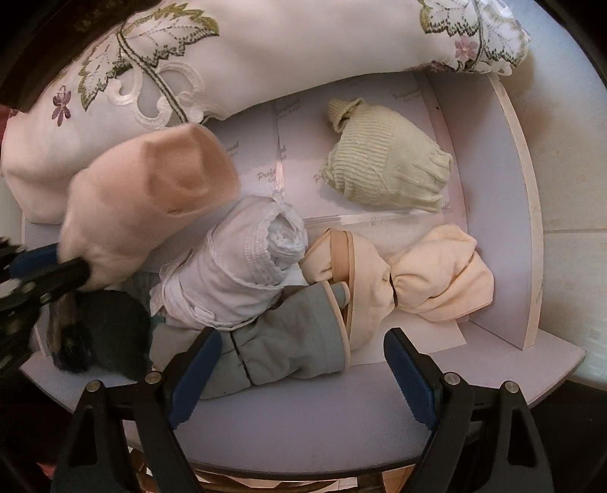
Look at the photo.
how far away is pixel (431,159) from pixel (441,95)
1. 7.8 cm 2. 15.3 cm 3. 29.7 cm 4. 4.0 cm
2
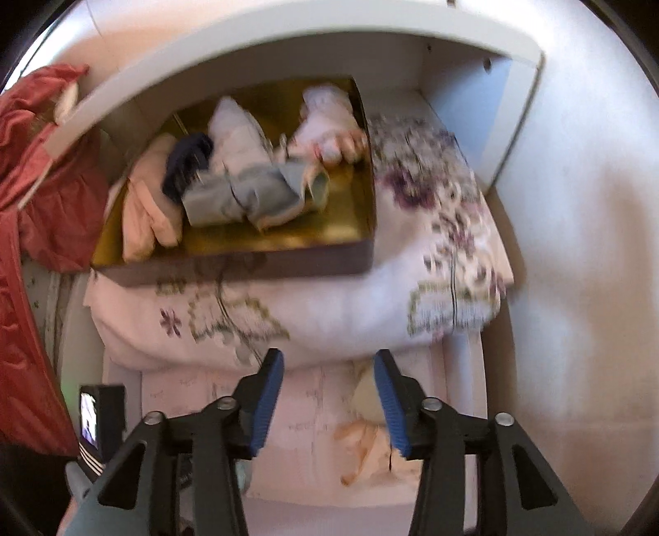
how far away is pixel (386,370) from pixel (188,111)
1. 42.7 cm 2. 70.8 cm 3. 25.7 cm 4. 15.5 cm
1
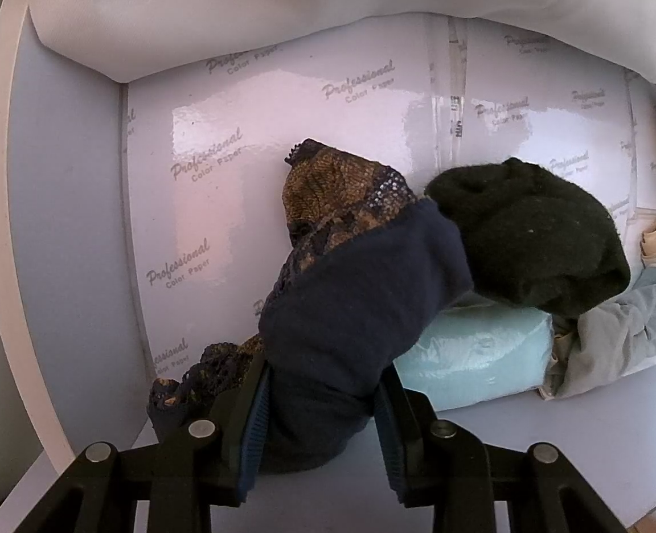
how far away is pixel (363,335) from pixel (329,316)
1.0 cm
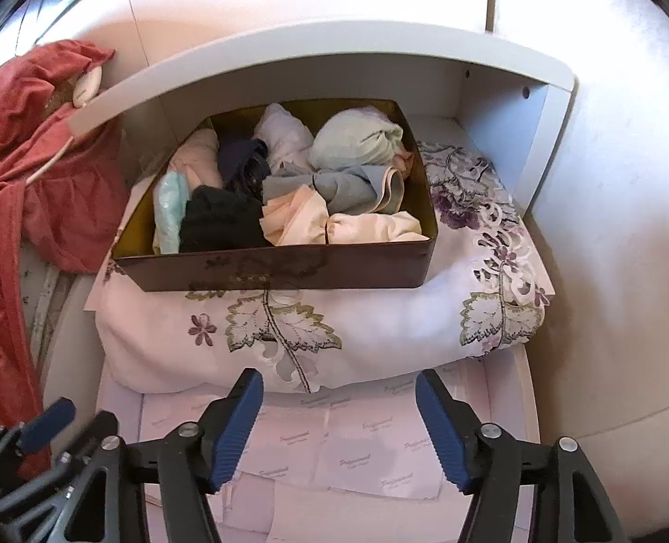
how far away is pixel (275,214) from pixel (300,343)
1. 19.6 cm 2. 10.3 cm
2
